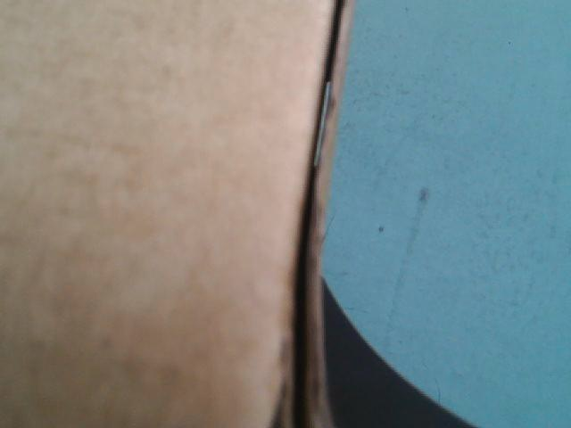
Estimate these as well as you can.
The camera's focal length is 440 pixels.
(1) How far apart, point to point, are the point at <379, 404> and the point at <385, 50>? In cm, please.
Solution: 29.1
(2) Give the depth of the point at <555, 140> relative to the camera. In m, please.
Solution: 0.305
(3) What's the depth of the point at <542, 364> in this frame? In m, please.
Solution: 0.267
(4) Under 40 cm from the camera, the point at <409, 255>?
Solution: yes
